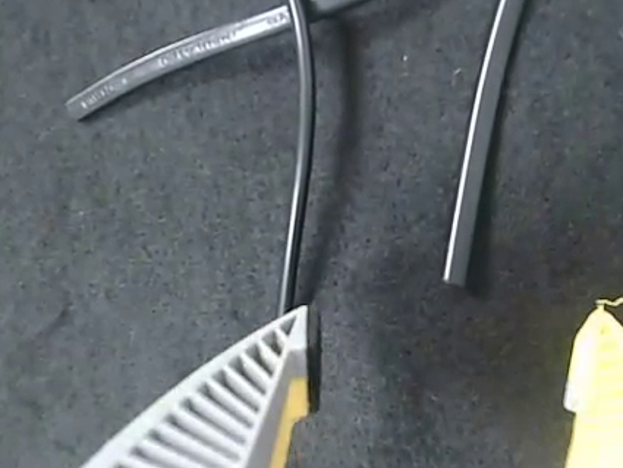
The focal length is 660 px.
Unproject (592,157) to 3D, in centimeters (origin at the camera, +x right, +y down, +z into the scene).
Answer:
(5.8, -1.6, 13.3)

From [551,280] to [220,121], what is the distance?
0.277 ft

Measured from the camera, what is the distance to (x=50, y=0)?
0.176 m

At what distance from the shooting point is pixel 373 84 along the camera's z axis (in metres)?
0.148

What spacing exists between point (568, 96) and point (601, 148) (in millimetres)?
13

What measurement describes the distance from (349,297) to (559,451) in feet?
0.180

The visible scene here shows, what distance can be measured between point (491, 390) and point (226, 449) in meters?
0.072

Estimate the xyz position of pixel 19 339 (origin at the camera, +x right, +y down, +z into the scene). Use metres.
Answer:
(-0.075, 0.027, 0.179)

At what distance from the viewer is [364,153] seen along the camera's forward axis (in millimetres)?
148

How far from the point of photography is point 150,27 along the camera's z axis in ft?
0.546

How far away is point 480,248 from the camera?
0.459ft

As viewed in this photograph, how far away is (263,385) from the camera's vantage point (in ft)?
0.334

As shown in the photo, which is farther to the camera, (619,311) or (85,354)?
(85,354)

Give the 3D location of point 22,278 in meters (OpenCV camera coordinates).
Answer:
(-0.075, 0.011, 0.179)

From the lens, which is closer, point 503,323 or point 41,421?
point 503,323

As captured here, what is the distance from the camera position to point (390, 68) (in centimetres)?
14.6

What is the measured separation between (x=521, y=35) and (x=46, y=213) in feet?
0.407

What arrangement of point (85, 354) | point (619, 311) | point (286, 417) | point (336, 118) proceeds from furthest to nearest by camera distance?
point (85, 354) → point (336, 118) → point (619, 311) → point (286, 417)

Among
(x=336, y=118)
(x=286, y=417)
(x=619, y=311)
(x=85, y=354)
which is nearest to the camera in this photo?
(x=286, y=417)

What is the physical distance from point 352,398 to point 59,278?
8.2 centimetres

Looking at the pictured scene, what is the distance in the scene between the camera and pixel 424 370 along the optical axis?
0.144 m

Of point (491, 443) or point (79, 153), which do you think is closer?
point (491, 443)

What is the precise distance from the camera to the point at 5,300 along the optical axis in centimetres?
18.0
